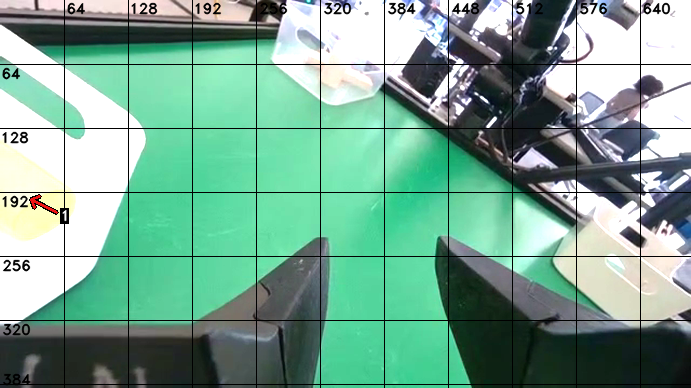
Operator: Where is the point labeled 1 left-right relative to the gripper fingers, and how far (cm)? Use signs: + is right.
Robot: -16.0
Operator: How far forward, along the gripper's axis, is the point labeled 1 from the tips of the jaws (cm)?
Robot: 5.6
